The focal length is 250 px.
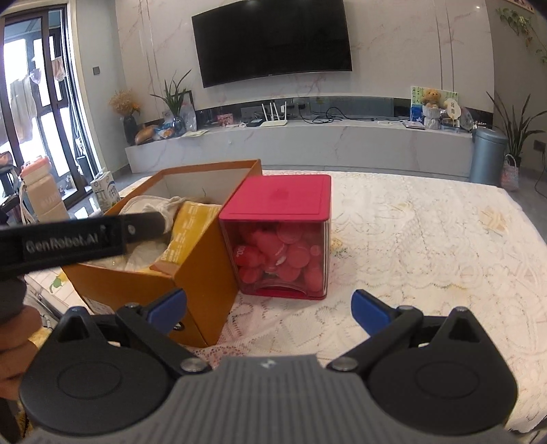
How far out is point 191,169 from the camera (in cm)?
46.2

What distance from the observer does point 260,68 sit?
1.624 meters

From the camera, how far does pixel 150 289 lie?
21.6 cm

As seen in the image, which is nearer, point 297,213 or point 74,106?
point 297,213

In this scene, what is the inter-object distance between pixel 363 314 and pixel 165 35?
2578mm

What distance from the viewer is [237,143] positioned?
1883 mm

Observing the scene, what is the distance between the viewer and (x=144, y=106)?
85.90 inches

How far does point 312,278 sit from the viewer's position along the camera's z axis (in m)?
0.293

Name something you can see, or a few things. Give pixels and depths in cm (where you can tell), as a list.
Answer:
- lace tablecloth [427,246]
- red lidded container [284,225]: 26.3 cm

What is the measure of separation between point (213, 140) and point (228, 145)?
0.135 m

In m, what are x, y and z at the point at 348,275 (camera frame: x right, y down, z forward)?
(0.106, 0.063, 0.332)

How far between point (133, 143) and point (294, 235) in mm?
2637

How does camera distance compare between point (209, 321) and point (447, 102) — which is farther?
point (447, 102)

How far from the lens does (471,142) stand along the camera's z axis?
1.248 meters

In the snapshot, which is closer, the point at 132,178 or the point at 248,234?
the point at 248,234

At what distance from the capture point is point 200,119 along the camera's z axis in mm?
2135

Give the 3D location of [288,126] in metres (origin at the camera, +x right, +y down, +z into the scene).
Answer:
(0.130, -0.717, 1.689)

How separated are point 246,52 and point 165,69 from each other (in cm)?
87.0
